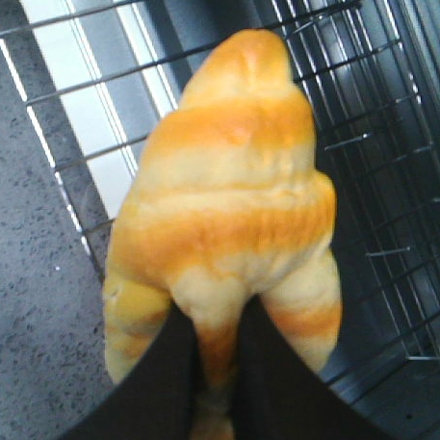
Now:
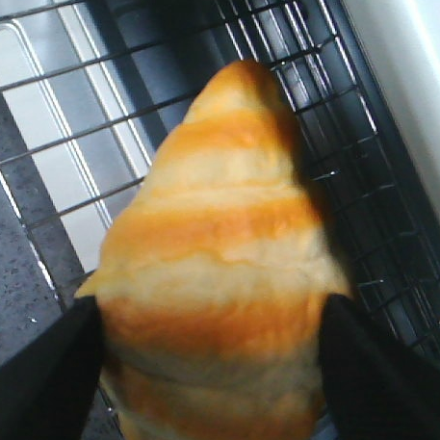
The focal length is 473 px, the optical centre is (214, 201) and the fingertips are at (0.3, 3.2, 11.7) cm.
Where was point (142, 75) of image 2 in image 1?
[172, 19]
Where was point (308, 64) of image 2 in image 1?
[346, 18]
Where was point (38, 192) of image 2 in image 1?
[66, 140]
